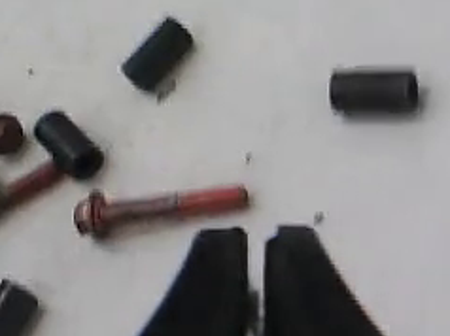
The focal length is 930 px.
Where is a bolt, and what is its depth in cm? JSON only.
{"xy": [163, 202], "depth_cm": 39.5}
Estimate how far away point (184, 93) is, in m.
0.435
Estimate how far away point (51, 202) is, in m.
0.426
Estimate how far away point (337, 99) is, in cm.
39.1
